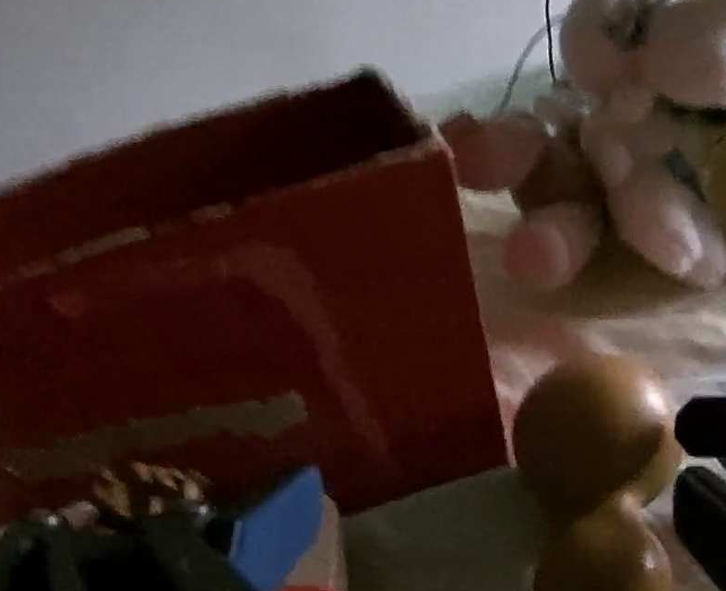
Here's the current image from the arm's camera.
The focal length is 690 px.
**Question:** Which of the two, the point at column 154, row 138 or the point at column 235, row 16, is further from the camera?
**Answer:** the point at column 235, row 16

**Question:** does the camera sit more than 10 centimeters from the point at column 21, row 338
Yes or no?
**Answer:** yes

**Question:** Estimate depth: the red open-topped box near column 159, row 322. No need to be exact.
**Answer:** 21 centimeters

**Question:** Say the depth of the point at column 601, row 536. No need to be exact.
**Answer:** 16 centimeters

**Question:** Distance of the point at column 444, row 217 from the lens? No need to be exact.
**Answer:** 21 centimeters

**Question:** Guess how far the point at column 541, row 160 is from the lens. No need to be exact.
**Answer:** 36 centimeters

**Question:** The point at column 99, row 8 closer than 50 centimeters to the lens? Yes or no?
**Answer:** no

